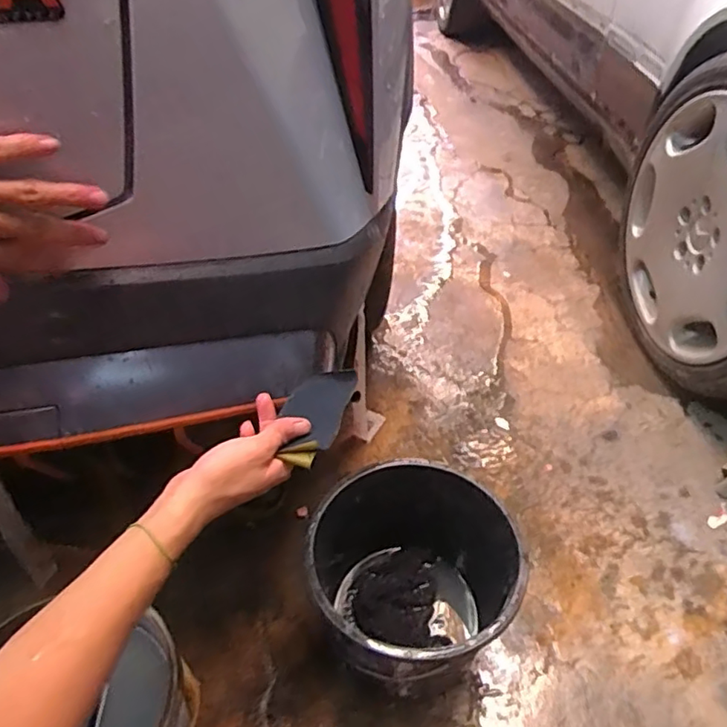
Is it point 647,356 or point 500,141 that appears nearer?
point 647,356

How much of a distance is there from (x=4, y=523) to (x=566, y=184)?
1713 millimetres

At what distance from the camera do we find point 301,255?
59.3 centimetres

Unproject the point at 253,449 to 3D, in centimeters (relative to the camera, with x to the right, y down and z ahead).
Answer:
(-8.9, 6.9, 46.6)

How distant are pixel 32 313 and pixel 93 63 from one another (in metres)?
0.196

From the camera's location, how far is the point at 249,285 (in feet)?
1.809

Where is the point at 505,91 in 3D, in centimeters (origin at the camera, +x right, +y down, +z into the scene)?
(58.7, -112.0, 237.9)

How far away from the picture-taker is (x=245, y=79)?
0.553m

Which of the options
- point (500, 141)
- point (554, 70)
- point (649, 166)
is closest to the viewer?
point (649, 166)

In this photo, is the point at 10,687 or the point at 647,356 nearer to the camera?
the point at 10,687

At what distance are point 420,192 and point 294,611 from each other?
4.327ft

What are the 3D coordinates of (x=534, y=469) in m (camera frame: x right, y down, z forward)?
(0.311, 0.193, 1.053)

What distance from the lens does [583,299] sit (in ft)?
4.653

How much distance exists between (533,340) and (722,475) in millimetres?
454

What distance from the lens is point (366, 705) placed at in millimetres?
783

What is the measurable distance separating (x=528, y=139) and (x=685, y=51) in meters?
0.978

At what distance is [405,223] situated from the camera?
166.5cm

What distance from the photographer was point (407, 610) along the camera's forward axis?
0.829 metres

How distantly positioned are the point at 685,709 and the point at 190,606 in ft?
2.334

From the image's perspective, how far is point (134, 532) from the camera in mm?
445

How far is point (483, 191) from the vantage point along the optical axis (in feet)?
5.916

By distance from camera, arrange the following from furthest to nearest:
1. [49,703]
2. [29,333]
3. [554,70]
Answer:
[554,70], [29,333], [49,703]

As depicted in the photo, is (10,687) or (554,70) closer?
(10,687)
